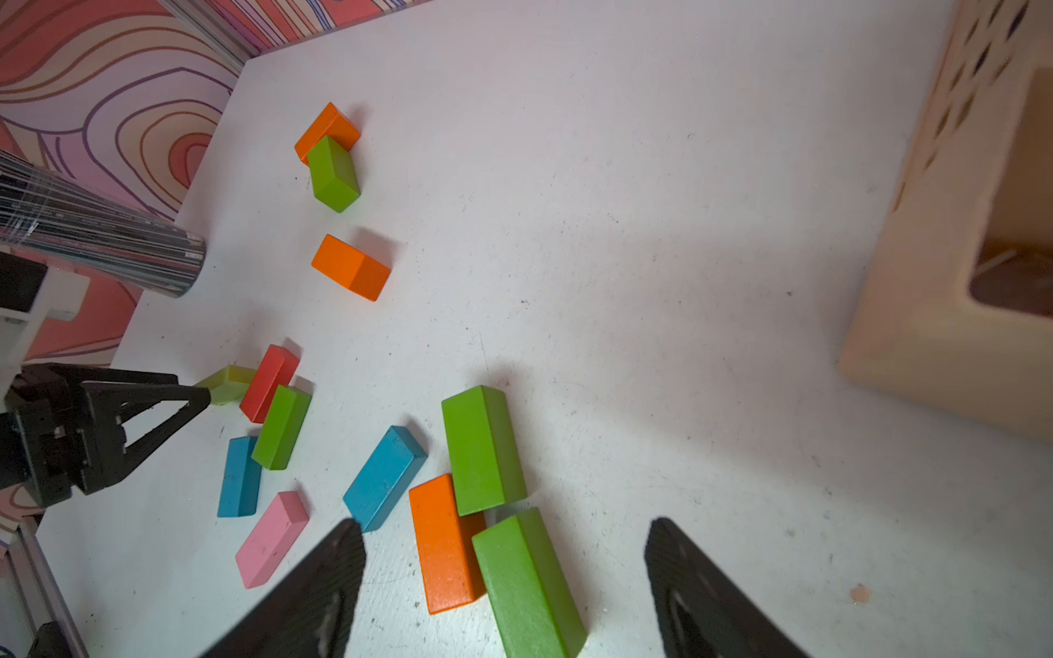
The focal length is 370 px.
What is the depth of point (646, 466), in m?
0.190
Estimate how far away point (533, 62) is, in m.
0.306
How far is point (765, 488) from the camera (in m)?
0.166
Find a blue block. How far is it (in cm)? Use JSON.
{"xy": [239, 494], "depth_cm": 30.4}
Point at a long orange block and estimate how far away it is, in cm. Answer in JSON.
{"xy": [360, 272], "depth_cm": 28.9}
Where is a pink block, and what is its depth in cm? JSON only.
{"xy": [283, 522], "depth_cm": 27.3}
